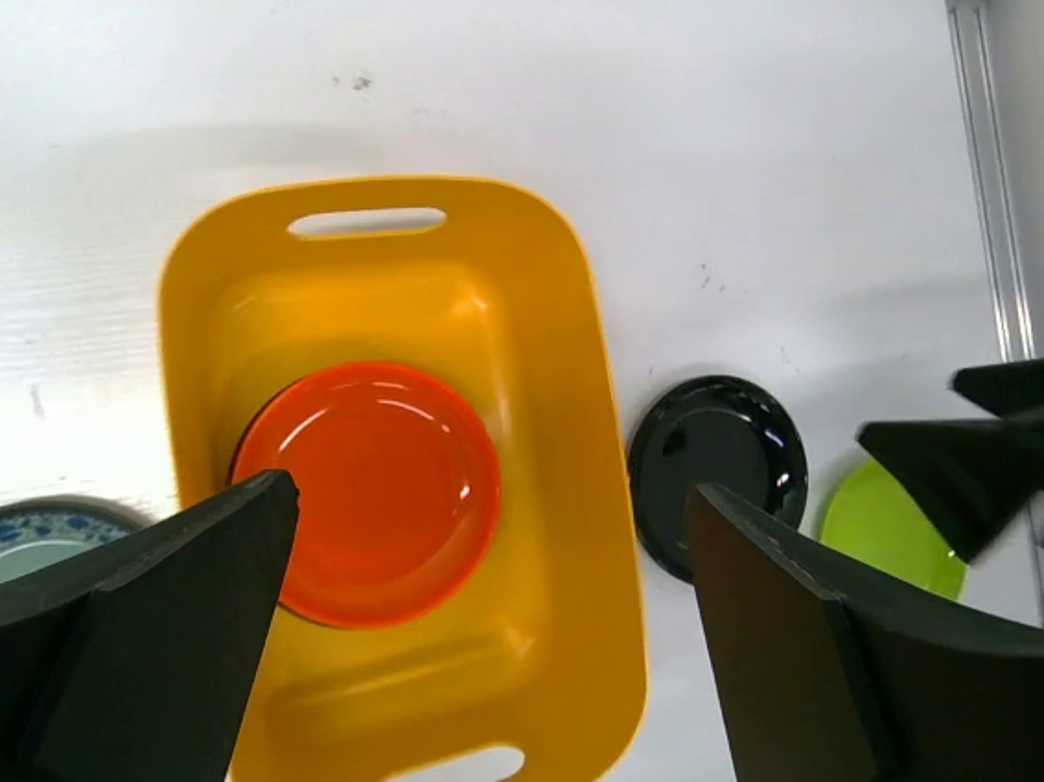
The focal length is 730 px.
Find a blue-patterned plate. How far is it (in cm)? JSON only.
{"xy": [10, 541], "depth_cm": 37.6}
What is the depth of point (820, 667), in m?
0.08
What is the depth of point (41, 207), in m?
0.39
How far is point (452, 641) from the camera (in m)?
0.46
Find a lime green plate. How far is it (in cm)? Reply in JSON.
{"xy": [873, 523], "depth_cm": 56.6}
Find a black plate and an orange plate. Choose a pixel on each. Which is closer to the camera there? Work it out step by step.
Black plate: pixel (713, 431), depth ≈ 51.9 cm
Orange plate: pixel (391, 459), depth ≈ 42.8 cm
Depths: 42.8 < 51.9
Closer: orange plate
